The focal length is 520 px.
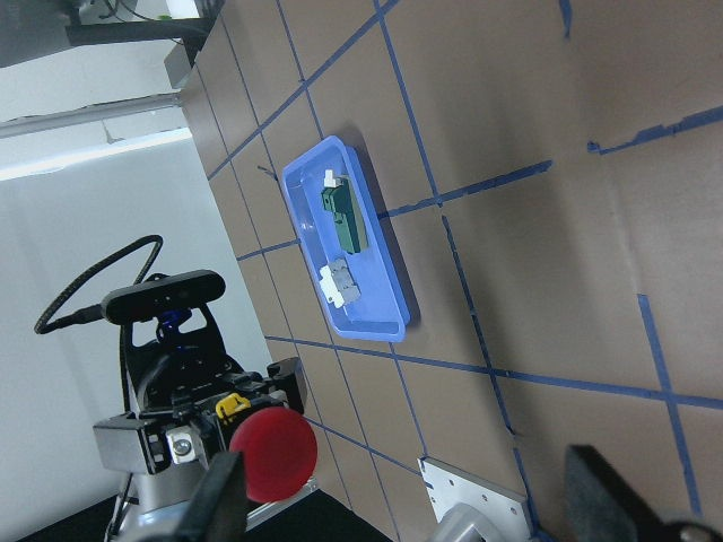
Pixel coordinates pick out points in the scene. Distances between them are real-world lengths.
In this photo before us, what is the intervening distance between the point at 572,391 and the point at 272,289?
88.7 cm

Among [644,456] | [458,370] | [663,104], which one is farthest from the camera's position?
[458,370]

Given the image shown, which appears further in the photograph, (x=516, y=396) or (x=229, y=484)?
(x=516, y=396)

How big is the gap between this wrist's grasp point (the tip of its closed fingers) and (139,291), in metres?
0.28

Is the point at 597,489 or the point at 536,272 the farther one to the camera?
the point at 536,272

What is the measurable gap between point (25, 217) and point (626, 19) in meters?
2.09

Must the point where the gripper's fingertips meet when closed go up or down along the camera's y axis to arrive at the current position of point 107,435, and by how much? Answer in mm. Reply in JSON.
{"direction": "down", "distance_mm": 37}

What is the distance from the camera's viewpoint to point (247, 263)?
142.2 centimetres

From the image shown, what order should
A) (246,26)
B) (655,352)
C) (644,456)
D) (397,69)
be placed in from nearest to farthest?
(655,352), (644,456), (397,69), (246,26)

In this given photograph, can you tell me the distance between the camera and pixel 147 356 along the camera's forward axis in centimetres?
36.9

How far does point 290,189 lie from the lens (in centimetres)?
98.3

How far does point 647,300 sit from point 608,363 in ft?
0.29

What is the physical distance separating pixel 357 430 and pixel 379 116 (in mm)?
732

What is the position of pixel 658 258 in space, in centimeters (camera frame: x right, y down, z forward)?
(24.8, -0.8, 44.7)

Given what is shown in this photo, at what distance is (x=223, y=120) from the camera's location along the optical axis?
1.21 metres

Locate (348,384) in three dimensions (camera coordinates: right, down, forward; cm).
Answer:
(-4.2, 24.9, 111.5)

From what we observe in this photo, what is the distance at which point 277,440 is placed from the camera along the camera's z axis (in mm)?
246

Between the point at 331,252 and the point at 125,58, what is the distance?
1.04m

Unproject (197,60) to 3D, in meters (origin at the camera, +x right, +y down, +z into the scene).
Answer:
(-0.401, -0.487, 1.224)

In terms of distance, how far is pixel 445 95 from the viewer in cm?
59.2

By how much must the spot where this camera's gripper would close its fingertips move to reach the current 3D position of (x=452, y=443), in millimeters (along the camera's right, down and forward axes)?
(124, 221, 677)

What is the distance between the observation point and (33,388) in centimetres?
189.9

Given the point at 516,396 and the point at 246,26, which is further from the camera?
the point at 246,26

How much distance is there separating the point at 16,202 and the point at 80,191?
0.22 meters

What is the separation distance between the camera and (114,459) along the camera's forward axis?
11.86 inches

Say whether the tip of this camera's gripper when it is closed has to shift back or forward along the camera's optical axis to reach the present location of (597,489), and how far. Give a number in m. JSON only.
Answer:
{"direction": "back", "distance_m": 0.034}

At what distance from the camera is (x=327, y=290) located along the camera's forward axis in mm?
962
